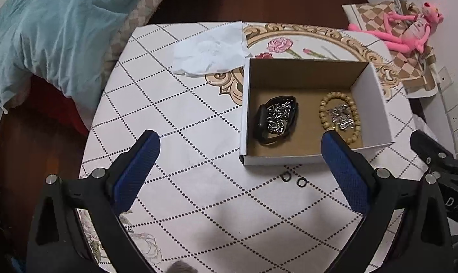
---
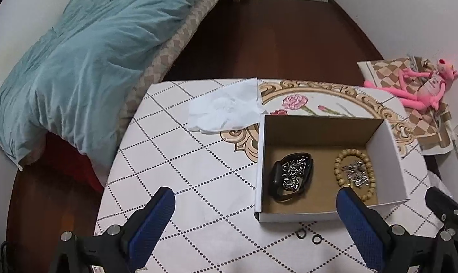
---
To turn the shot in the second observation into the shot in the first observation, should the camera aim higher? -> No
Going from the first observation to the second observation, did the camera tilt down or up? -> Up
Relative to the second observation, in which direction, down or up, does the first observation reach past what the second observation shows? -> Down
